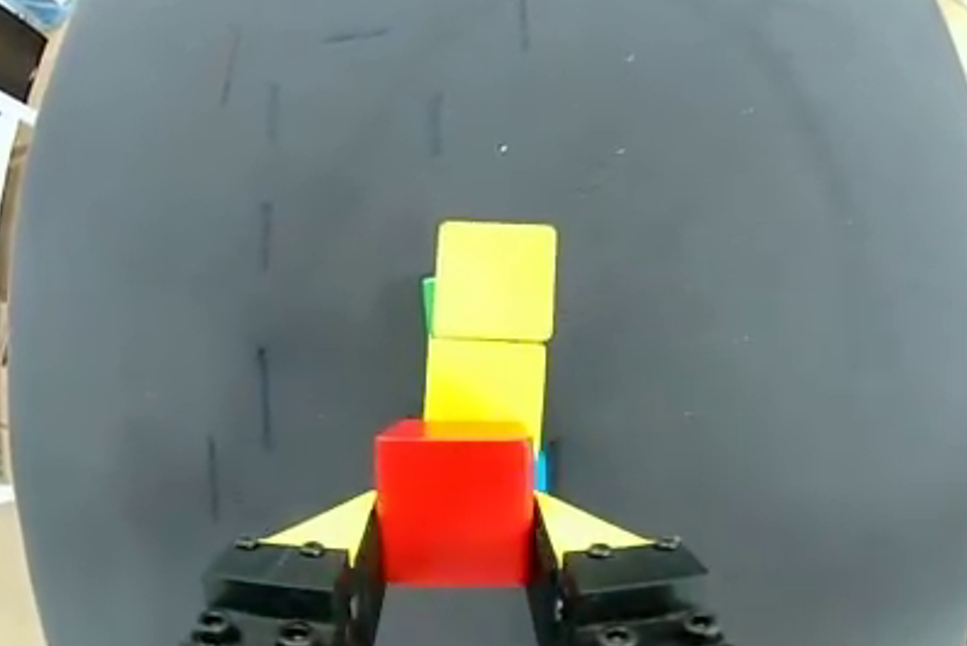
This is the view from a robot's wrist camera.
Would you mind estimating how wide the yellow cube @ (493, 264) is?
3.0 centimeters
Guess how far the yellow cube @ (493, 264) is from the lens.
13.3 centimeters
